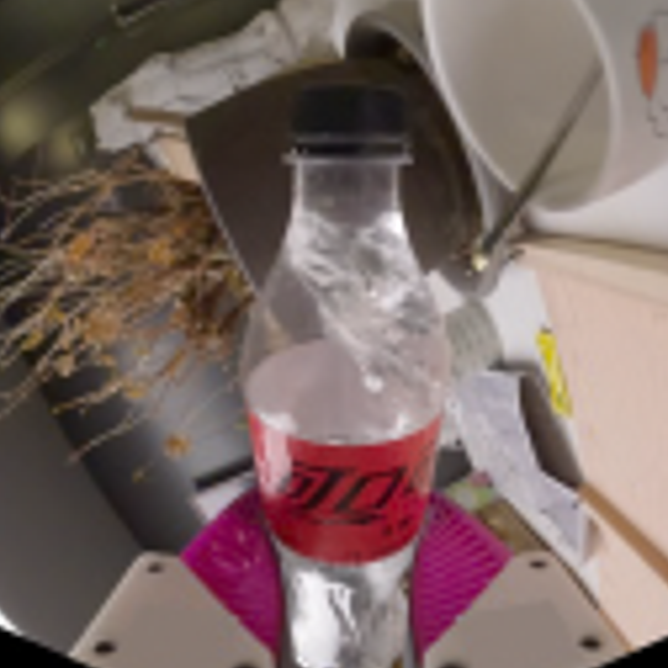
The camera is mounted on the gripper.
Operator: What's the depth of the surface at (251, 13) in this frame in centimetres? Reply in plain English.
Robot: I'd estimate 232 centimetres.
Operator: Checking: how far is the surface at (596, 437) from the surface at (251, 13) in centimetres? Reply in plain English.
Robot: About 294 centimetres apart.
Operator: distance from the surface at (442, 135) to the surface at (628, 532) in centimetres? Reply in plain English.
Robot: It's about 37 centimetres.
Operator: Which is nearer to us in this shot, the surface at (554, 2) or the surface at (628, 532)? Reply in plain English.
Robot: The surface at (554, 2), by the look of it.
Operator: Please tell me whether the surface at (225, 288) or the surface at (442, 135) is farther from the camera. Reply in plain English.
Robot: The surface at (225, 288), it's more distant.
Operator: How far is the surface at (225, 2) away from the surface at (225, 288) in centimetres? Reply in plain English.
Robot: Roughly 283 centimetres.
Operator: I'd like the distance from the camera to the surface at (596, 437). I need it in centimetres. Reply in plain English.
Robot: Maybe 34 centimetres.
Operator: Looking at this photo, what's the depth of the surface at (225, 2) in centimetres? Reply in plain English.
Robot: I'd estimate 228 centimetres.
